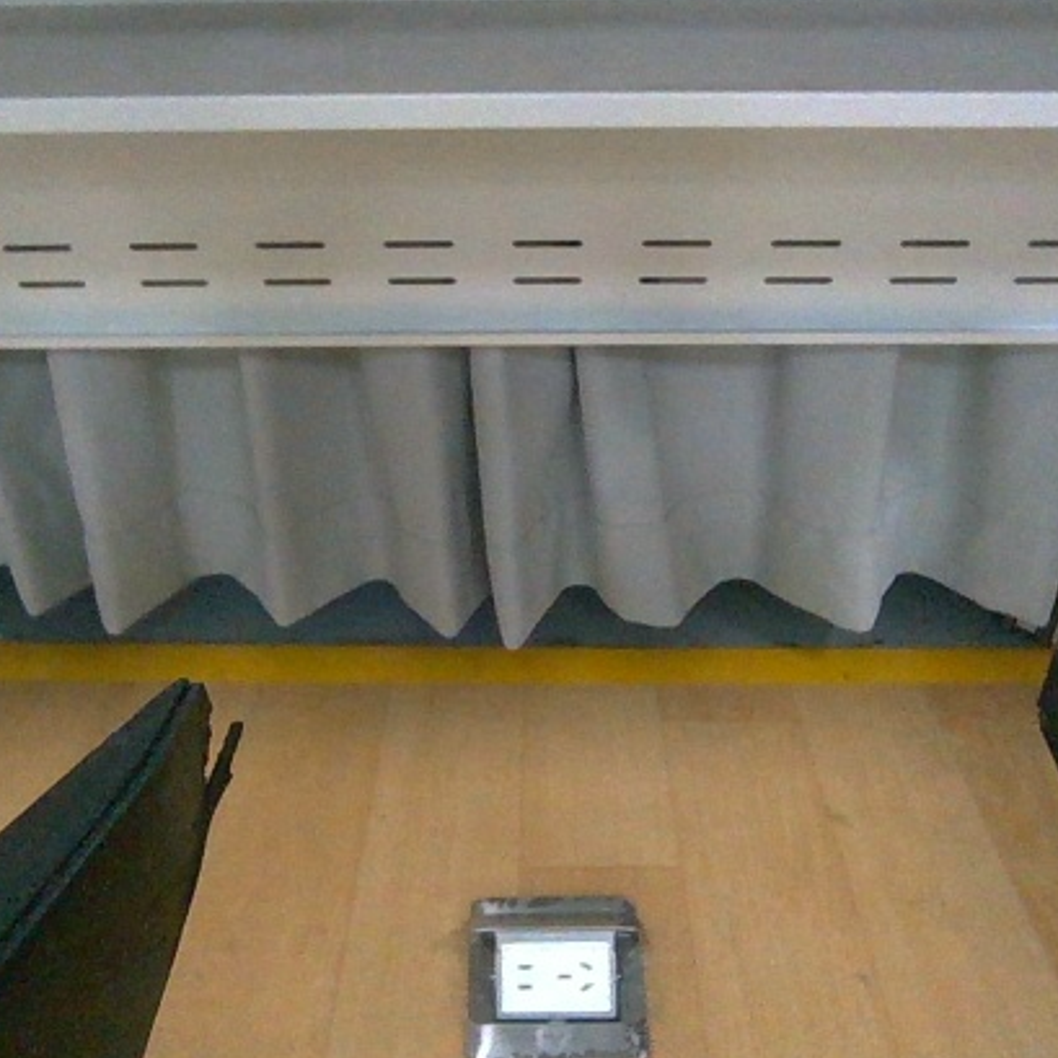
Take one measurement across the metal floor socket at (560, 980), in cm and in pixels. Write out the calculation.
Physical size ≈ 11.1 cm
Edges: (469, 980), (642, 980)
Size in pixels = 642 − 469 = 173 px
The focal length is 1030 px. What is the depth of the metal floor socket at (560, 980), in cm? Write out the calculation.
Distance from the camera = focal length × physical size ÷ size in pixels = 1030 × 11.1 ÷ 173 = 66.1 cm
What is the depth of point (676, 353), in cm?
80.8
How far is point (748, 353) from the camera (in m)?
0.81
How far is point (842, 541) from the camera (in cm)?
83.7
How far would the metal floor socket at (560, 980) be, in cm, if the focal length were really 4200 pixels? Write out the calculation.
Distance from the camera = focal length × physical size ÷ size in pixels = 4200 × 11.1 ÷ 173 = 269.5 cm
